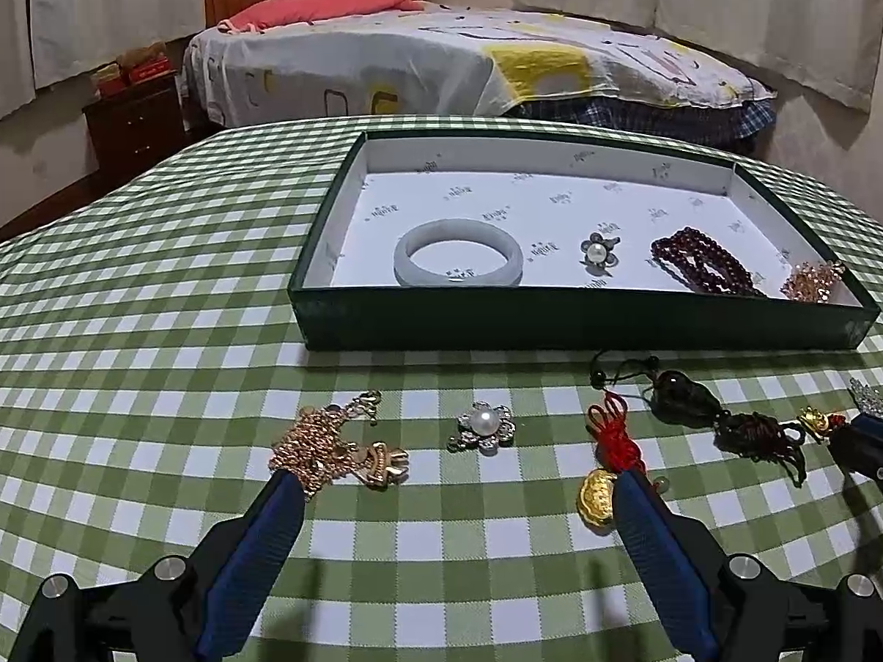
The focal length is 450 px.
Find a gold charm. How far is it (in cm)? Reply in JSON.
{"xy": [379, 468], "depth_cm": 15.4}
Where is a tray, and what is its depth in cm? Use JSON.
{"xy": [547, 190], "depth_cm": 32.1}
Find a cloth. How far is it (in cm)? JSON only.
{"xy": [457, 656], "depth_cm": 11.1}
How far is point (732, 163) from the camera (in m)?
0.329
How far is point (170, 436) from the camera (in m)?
0.160
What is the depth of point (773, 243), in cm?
29.1
